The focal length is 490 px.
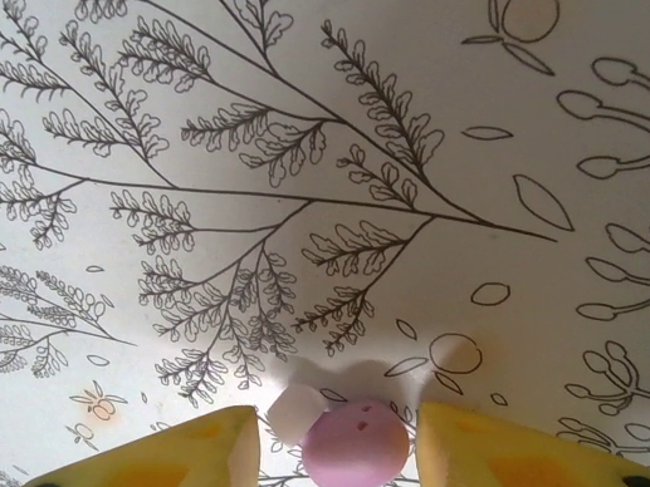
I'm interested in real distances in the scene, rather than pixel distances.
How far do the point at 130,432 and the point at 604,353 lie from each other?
11.4cm

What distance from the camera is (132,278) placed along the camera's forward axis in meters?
0.105

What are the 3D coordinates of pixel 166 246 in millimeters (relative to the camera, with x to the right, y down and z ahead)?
(-32, 1, 98)

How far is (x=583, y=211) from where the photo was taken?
6.9 centimetres

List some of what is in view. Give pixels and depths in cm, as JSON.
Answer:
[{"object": "table", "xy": [303, 127], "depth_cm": 7.8}, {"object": "pink earbud", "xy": [357, 448], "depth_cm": 9.2}]

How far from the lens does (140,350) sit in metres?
0.114

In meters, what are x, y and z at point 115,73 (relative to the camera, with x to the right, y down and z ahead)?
(-0.037, -0.030, 0.085)

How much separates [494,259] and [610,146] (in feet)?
0.075

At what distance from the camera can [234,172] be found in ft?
0.281

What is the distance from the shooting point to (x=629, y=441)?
82 mm

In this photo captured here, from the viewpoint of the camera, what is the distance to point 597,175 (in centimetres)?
6.7

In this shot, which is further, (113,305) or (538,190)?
(113,305)

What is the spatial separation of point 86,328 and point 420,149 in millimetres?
91

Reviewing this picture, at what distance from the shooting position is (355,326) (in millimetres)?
91

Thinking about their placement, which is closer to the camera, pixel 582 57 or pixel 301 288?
pixel 582 57

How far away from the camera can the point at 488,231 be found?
0.246 ft

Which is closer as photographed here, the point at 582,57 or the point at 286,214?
the point at 582,57

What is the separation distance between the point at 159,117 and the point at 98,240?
0.033m
